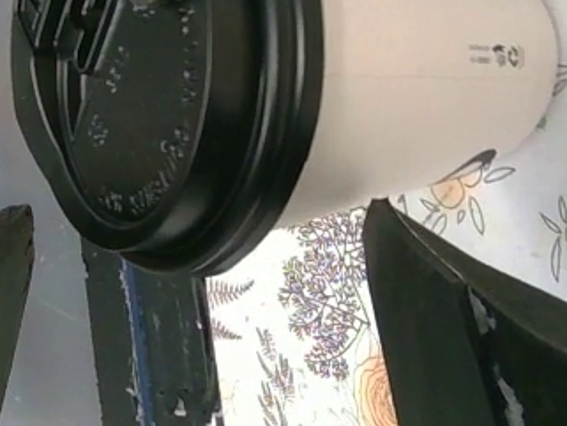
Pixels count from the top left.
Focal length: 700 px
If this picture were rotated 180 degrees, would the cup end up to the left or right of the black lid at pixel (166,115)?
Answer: left
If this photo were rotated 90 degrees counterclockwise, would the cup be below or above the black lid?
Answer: above
